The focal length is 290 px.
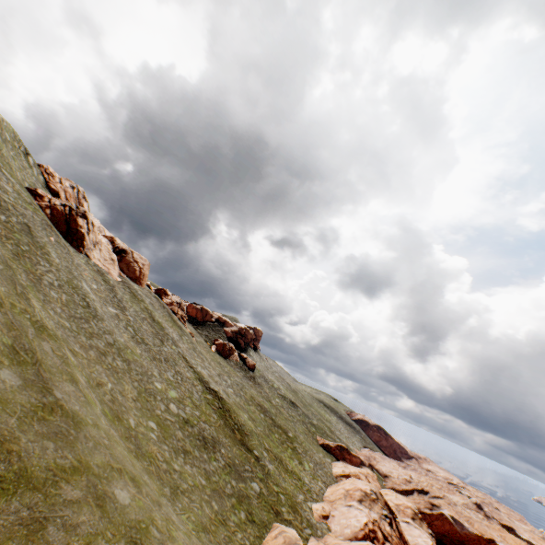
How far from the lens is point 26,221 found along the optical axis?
3453 cm

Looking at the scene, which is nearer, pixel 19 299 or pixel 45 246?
pixel 19 299

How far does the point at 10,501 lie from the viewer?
1018 centimetres

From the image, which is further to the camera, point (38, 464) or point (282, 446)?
point (282, 446)

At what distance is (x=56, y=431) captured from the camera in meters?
13.8

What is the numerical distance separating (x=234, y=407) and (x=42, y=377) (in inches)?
1391

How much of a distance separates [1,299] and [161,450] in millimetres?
18000

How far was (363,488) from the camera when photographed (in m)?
44.7

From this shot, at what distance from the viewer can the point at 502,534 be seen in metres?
65.0

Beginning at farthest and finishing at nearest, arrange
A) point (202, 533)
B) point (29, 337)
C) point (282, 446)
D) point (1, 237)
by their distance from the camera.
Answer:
point (282, 446), point (1, 237), point (202, 533), point (29, 337)

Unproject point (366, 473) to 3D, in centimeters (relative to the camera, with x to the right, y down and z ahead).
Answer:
(2049, 4384, 6343)

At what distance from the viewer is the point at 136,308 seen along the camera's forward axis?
4763 centimetres

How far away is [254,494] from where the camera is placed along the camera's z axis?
32.3m

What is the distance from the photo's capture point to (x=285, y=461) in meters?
46.0

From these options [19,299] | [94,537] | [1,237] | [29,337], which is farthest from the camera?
[1,237]

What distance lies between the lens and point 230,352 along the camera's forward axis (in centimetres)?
7579

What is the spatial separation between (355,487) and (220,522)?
1137 inches

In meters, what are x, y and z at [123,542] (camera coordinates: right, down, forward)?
(-6.35, 11.56, 12.39)

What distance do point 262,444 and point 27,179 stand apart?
2316 inches

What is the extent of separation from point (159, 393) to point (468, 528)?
7236cm

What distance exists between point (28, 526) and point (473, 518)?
313 feet

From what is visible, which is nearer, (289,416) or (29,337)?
(29,337)

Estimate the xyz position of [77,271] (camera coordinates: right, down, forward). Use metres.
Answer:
(-25.10, -0.09, 37.89)
